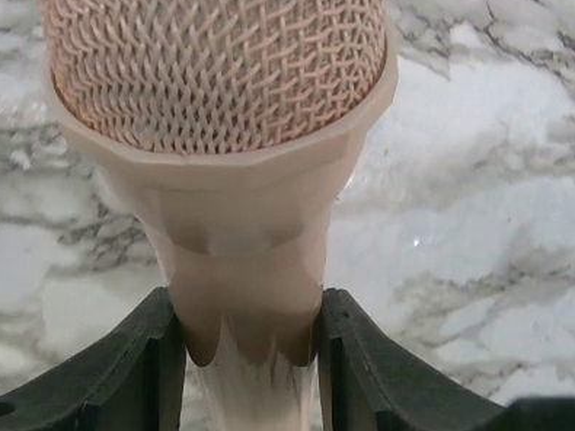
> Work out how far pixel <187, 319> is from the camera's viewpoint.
0.114 m.
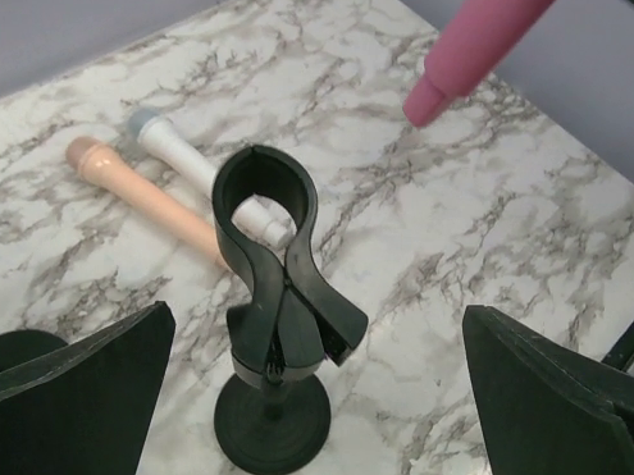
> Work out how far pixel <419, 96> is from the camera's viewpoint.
0.275 m.
